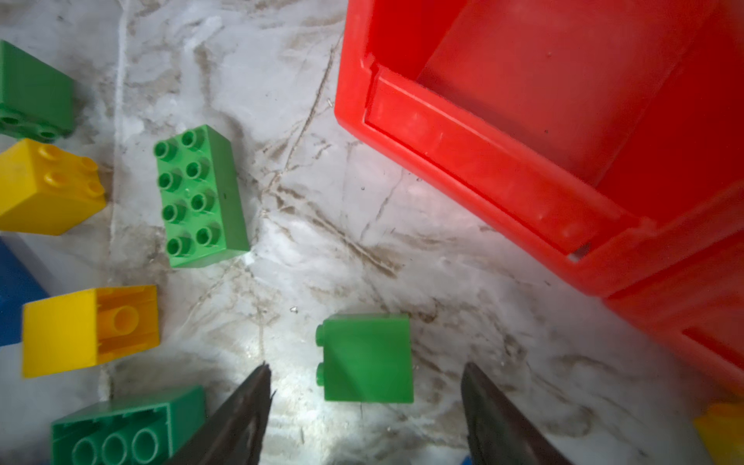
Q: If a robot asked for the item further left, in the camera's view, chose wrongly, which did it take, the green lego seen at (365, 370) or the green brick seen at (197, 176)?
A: The green lego
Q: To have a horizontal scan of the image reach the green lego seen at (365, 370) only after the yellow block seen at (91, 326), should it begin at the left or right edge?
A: Left
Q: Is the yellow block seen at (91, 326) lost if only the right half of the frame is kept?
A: Yes
